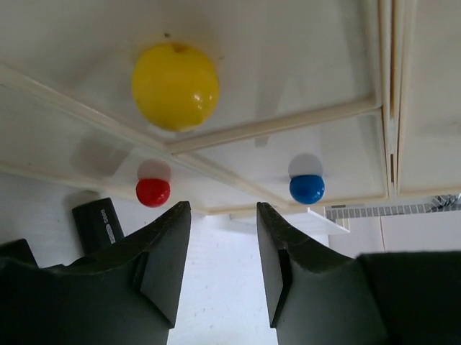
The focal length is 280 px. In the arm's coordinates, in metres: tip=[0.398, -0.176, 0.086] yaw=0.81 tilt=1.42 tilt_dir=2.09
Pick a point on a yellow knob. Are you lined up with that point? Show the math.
Yellow knob: pixel (175, 84)
Going straight down, the gripper lands at: (119, 221)
Gap right in the image ≈ -0.088 m (measured in the arm's xy plane; from this camera angle, the point appears right of the landing spot)
Gap up in the image ≈ 0.001 m
Image right, in the arm's axes = (cos(yaw), sin(yaw)) = (cos(0.81), sin(0.81)) = (0.689, 0.724)
Image up, in the arm's axes = (-sin(yaw), cos(yaw)) = (-0.724, 0.689)
Move = gap right · image right + gap up · image up = -0.088 · (0.689, 0.724) + 0.001 · (-0.724, 0.689) = (-0.061, -0.063) m
Goal = tip + move = (0.398, -0.176) + (-0.061, -0.063) = (0.337, -0.239) m
Length of the move = √((-0.061)² + (-0.063)²) = 0.088 m
Lined up (within 0.02 m)? 0.088 ≥ 0.02, so no
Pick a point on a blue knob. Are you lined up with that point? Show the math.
Blue knob: pixel (306, 187)
Going straight down, the gripper lands at: (119, 221)
Gap right in the image ≈ 0.020 m
Gap up in the image ≈ 0.011 m
Image right, in the arm's axes = (cos(yaw), sin(yaw)) = (cos(0.81), sin(0.81)) = (0.689, 0.724)
Image up, in the arm's axes = (-sin(yaw), cos(yaw)) = (-0.724, 0.689)
Move = gap right · image right + gap up · image up = 0.020 · (0.689, 0.724) + 0.011 · (-0.724, 0.689) = (0.006, 0.022) m
Goal = tip + move = (0.398, -0.176) + (0.006, 0.022) = (0.404, -0.154) m
Length of the move = √(0.006² + 0.022²) = 0.023 m
Lined up (within 0.02 m)? 0.023 ≥ 0.02, so no
